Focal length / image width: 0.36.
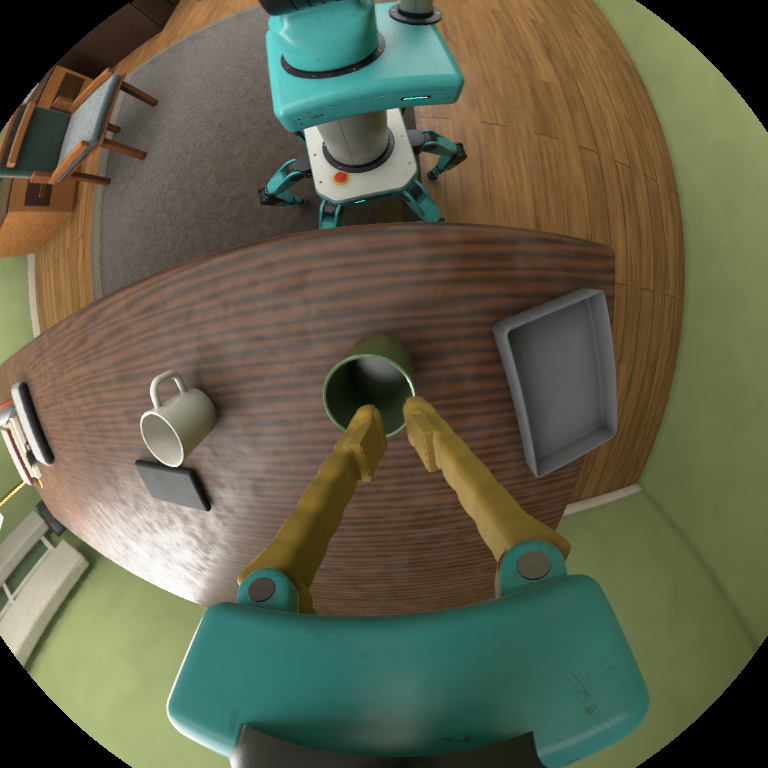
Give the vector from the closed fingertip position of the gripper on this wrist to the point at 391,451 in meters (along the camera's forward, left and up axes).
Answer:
(0.187, -0.003, -0.065)

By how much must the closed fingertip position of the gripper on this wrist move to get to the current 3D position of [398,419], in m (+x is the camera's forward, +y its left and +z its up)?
(0.086, -0.007, -0.008)

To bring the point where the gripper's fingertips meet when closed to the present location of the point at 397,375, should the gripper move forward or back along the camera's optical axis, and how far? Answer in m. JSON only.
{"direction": "forward", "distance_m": 0.138}

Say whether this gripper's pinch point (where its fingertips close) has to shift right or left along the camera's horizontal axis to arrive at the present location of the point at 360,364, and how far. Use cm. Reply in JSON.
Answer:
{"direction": "left", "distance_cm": 3.4}

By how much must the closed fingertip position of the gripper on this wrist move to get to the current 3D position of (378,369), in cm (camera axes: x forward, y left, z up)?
(13.8, 1.3, 4.2)

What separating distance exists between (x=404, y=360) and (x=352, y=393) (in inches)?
3.35

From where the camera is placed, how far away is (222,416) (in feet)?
1.159

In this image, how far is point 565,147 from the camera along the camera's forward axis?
0.807 meters

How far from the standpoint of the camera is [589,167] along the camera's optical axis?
82.8cm

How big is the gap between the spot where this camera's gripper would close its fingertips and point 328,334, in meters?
0.174

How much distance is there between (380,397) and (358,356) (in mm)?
112

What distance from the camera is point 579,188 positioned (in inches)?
34.83

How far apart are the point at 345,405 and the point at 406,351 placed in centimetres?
8.4

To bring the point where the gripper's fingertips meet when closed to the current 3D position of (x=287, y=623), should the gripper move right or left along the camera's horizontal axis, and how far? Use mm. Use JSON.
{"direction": "left", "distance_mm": 28}

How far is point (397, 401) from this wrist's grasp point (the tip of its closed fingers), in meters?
0.124

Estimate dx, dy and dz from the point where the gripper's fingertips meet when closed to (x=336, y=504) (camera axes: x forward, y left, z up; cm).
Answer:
(-6.3, 2.8, -2.8)

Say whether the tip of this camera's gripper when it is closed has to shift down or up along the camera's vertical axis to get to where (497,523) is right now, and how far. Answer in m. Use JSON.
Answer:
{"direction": "down", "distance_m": 0.019}

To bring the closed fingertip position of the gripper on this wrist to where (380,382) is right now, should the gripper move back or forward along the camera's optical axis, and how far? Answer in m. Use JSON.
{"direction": "forward", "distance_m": 0.143}

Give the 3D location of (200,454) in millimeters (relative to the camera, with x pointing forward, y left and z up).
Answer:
(381, 306, -118)

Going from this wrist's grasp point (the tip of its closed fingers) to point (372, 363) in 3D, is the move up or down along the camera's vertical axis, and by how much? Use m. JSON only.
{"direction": "up", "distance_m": 0.048}
